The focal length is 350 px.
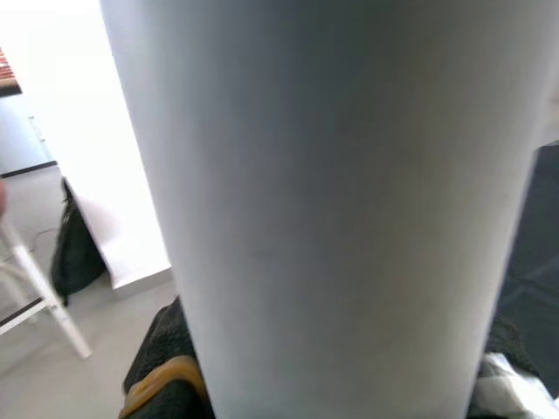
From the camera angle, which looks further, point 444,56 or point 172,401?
point 172,401

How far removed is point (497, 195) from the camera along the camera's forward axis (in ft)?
0.16

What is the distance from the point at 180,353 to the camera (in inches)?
2.71

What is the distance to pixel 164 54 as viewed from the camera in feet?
0.15

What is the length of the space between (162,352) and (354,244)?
0.148 ft

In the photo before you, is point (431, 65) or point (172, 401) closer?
point (431, 65)

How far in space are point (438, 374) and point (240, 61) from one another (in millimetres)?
60

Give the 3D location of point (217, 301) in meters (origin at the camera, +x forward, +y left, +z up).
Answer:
(0.058, 0.010, -0.016)

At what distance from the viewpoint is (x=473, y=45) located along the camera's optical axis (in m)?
0.04

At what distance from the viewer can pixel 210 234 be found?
53 millimetres

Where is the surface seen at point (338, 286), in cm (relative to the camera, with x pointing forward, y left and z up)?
(5.0, -0.9, -1.2)

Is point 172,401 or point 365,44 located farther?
point 172,401

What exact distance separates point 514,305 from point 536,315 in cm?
1.3

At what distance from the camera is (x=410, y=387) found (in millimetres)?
60

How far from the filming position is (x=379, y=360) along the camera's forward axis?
0.185 ft

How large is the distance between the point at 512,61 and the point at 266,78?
2.9 cm

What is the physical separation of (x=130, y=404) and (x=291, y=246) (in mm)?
42

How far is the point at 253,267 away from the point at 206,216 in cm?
1.0

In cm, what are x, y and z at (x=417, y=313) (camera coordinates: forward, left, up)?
(5.3, -2.1, -1.7)

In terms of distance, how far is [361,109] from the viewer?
0.136ft

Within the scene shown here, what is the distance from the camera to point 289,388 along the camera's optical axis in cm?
6.1
